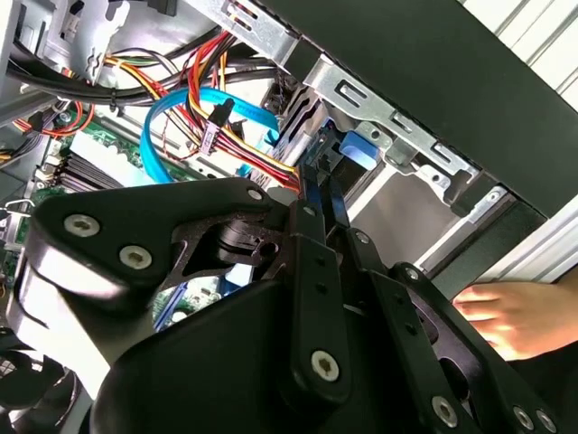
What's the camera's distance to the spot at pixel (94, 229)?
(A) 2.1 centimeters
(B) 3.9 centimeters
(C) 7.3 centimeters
(C) 7.3 centimeters
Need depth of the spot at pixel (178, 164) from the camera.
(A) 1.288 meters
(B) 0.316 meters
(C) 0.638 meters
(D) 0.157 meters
(B) 0.316 meters
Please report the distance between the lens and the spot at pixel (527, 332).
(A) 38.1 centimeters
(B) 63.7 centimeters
(A) 38.1 centimeters
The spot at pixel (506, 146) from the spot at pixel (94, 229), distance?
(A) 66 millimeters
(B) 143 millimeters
(B) 143 millimeters
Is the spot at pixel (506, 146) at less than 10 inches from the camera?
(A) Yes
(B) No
(A) Yes
